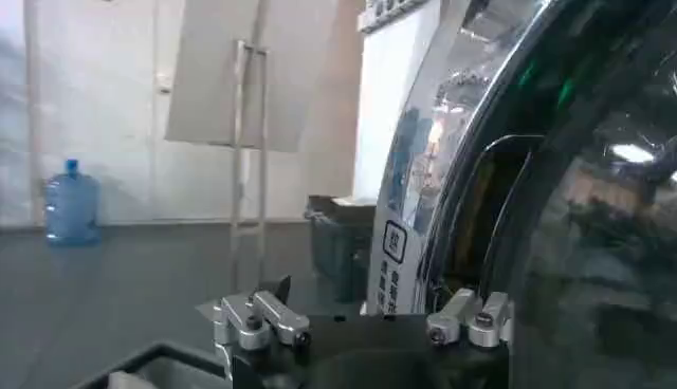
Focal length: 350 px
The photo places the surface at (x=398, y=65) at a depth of 1.68 meters.
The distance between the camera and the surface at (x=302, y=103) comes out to 1.50 meters.
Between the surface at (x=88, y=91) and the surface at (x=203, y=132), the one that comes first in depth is the surface at (x=203, y=132).
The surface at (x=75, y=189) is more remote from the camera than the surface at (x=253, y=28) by 1.03 meters.
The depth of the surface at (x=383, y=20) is 1.72 meters.
